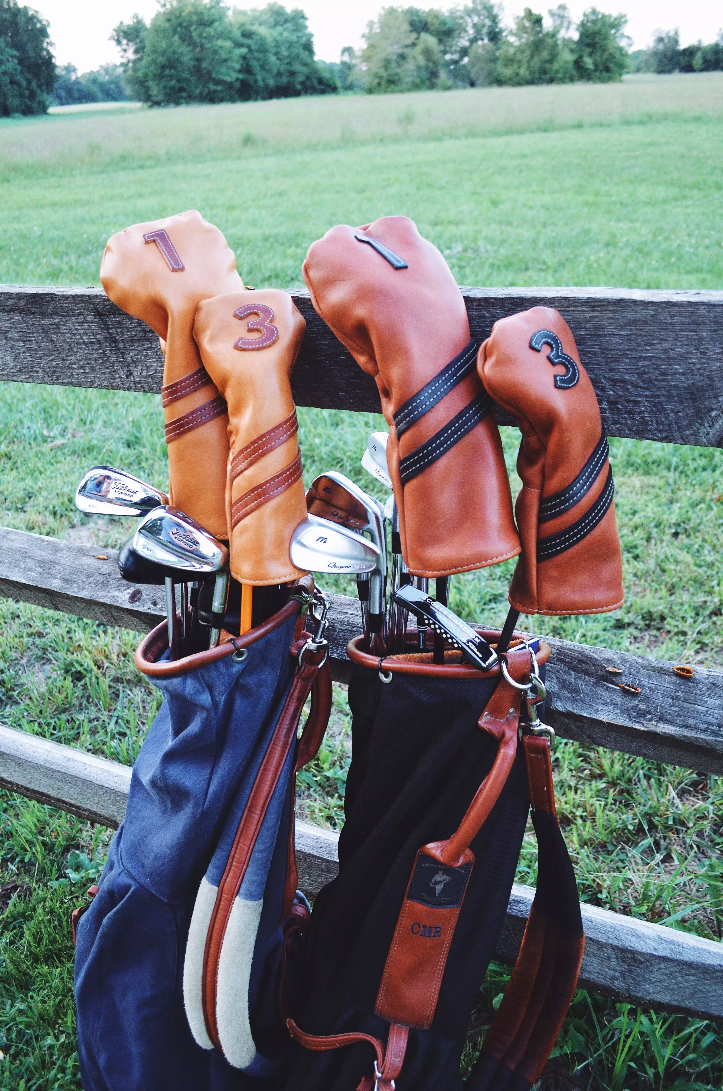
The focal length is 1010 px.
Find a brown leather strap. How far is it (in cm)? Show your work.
Pixel: (250, 830)
Edge pixels: (211, 1040), (309, 654)
Size in pixels = √((309 − 211)² + (1040 − 654)²) = 398 px
Real size ≈ 38.2 cm
Distance = focal length × real size / size in pixels = 1010 × 38.2 / 398 = 96.9 cm
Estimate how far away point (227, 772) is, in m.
0.971
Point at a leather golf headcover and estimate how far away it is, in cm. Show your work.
Pixel: (418, 389)
Edge pixels: (366, 226), (481, 566)
Size in pixels = √((481 − 366)² + (566 − 226)²) = 359 px
Real size ≈ 29.8 cm
Distance = focal length × real size / size in pixels = 1010 × 29.8 / 359 = 83.8 cm
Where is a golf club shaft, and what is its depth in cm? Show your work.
Pixel: (442, 599)
Edge pixels: (438, 662), (442, 576)
Size in pixels = √((442 − 438)² + (662 − 576)²) = 86 px
Real size ≈ 8.1 cm
Distance = focal length × real size / size in pixels = 1010 × 8.1 / 86 = 95.1 cm
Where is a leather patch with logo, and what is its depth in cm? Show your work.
Pixel: (423, 939)
Edge pixels: (401, 1022), (466, 850)
Size in pixels = √((466 − 401)² + (1022 − 850)²) = 184 px
Real size ≈ 17.4 cm
Distance = focal length × real size / size in pixels = 1010 × 17.4 / 184 = 95.5 cm
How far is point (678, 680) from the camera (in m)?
1.091
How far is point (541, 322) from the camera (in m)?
0.830
